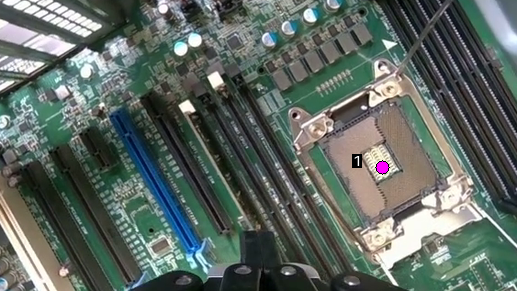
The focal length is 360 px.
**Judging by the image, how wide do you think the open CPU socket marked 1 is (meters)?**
0.077 m

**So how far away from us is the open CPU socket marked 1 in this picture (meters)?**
0.207 m

